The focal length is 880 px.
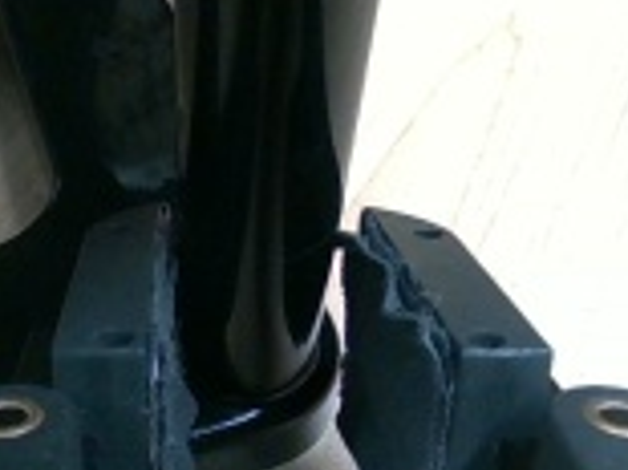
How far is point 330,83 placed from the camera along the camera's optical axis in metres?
0.080

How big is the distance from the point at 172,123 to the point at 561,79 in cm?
7.9

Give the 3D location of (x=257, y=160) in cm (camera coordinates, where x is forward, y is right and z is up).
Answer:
(8.4, -0.6, 0.7)

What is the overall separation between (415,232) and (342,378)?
21mm

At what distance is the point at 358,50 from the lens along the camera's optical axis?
0.081 meters

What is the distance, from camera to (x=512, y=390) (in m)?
0.080

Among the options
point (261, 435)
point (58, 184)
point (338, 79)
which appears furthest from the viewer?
point (58, 184)

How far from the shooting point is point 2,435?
68mm

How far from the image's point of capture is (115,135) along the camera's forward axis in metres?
0.134

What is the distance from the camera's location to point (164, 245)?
97 millimetres

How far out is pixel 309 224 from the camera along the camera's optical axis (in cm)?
9.1

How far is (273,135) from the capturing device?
8.2cm

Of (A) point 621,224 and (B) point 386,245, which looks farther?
(A) point 621,224

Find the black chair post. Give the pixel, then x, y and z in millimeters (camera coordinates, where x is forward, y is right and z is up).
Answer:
(269, 107), at (80, -4, 11)

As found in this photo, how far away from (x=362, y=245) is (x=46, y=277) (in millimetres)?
44

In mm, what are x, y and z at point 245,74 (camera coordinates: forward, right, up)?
(78, -6, 14)

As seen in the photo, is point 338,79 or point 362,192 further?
point 362,192
